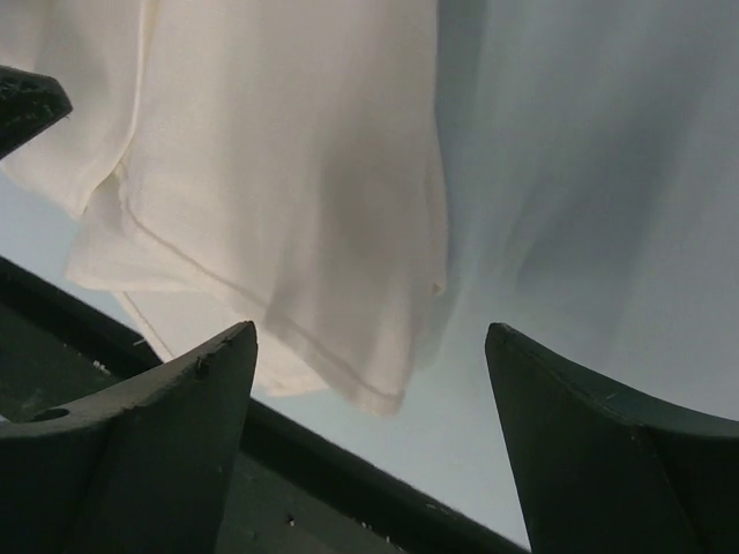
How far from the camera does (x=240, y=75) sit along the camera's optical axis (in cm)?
16.4

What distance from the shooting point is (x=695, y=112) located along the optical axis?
12.0 centimetres

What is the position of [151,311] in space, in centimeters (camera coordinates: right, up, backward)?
(-12.2, -1.7, -24.6)

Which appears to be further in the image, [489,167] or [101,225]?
[101,225]

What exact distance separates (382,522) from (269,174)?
178 millimetres

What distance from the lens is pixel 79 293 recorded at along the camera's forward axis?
27.2 cm

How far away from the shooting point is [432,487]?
0.208 m

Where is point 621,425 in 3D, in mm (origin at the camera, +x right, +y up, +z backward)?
(39, -23, -70)

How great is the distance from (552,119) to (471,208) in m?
0.037

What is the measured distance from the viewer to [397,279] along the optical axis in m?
0.164

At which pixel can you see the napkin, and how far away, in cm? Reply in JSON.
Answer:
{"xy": [290, 196], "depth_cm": 17.2}

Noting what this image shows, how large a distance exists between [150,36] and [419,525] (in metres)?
0.246

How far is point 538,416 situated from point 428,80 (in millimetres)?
104

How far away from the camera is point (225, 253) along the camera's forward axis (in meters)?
0.190

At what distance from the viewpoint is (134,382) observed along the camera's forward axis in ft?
0.310

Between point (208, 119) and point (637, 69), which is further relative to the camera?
point (208, 119)

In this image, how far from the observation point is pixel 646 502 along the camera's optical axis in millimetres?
64

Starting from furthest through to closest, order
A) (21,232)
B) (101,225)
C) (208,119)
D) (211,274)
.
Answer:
(21,232) > (101,225) > (211,274) > (208,119)
